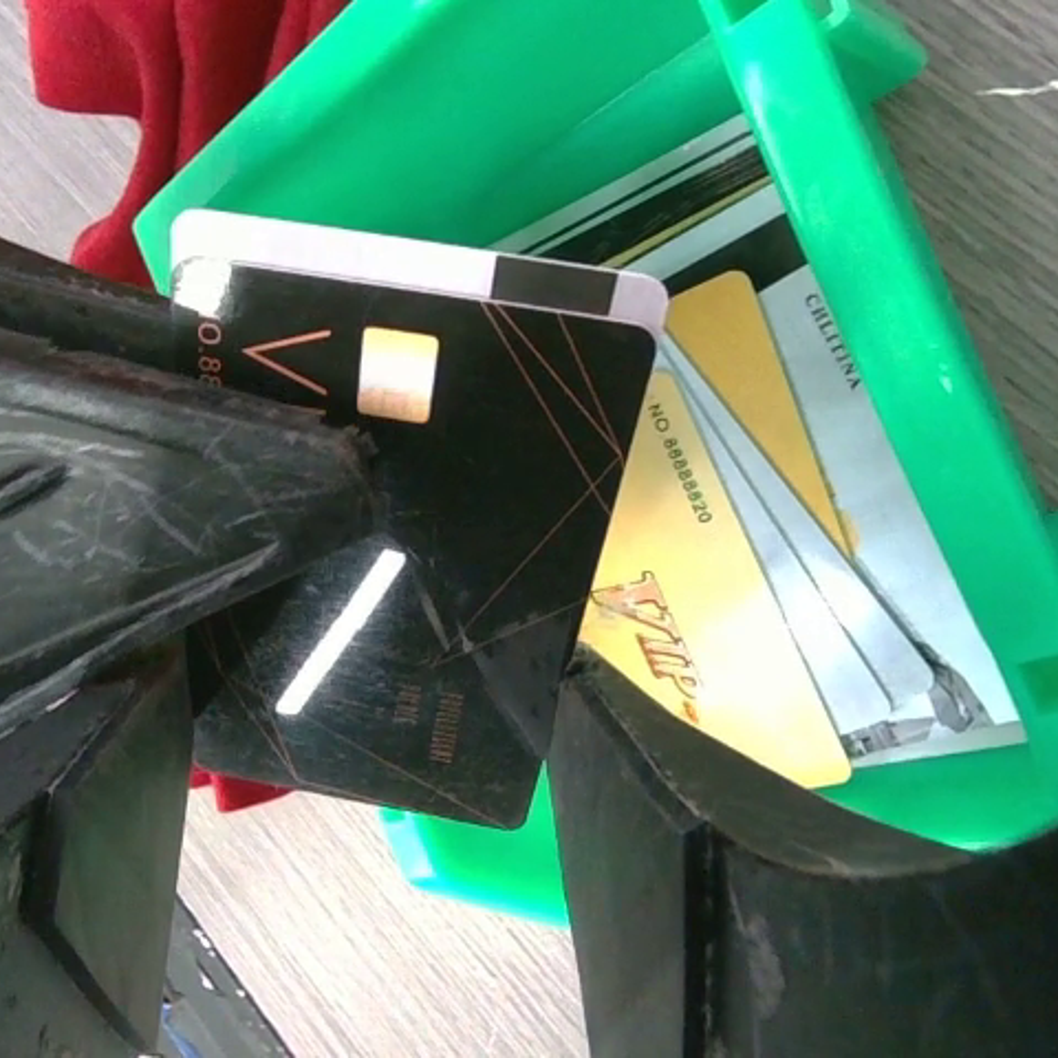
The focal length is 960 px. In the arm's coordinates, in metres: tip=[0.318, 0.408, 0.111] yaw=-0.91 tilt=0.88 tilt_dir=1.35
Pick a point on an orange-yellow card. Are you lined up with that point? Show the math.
Orange-yellow card: pixel (686, 622)
Spot straight below the gripper: (379, 656)
Error right in the image ≈ 0.024 m
Error up in the image ≈ -0.008 m, ignoring height (the point only appears above the landing spot because of the viewpoint)
Image right, in the arm's axes = (cos(yaw), sin(yaw)) = (cos(-0.91), sin(-0.91)) = (0.614, -0.790)
Image up, in the arm's axes = (-sin(yaw), cos(yaw)) = (0.790, 0.614)
Move = error right · image right + error up · image up = 0.024 · (0.614, -0.790) + (-0.008) · (0.790, 0.614) = (0.008, -0.024) m
New position = tip + move = (0.318, 0.408) + (0.008, -0.024) = (0.326, 0.384) m
Distance to move = √(0.008² + (-0.024)²) = 0.025 m
Lined up (within 0.02 m)? 0.025 ≥ 0.02, so no
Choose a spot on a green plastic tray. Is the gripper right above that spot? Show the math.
Green plastic tray: pixel (459, 111)
Spot straight below the gripper: (379, 656)
Error right in the image ≈ -0.014 m, ignoring height (the point only appears right of the landing spot because of the viewpoint)
Error up in the image ≈ 0.087 m
Image right, in the arm's axes = (cos(yaw), sin(yaw)) = (cos(-0.91), sin(-0.91)) = (0.614, -0.790)
Image up, in the arm's axes = (-sin(yaw), cos(yaw)) = (0.790, 0.614)
Move = error right · image right + error up · image up = -0.014 · (0.614, -0.790) + 0.087 · (0.790, 0.614) = (0.060, 0.064) m
New position = tip + move = (0.318, 0.408) + (0.060, 0.064) = (0.378, 0.472) m
Distance to move = √(0.060² + 0.064²) = 0.088 m
Lined up (within 0.02 m)? 0.088 ≥ 0.02, so no
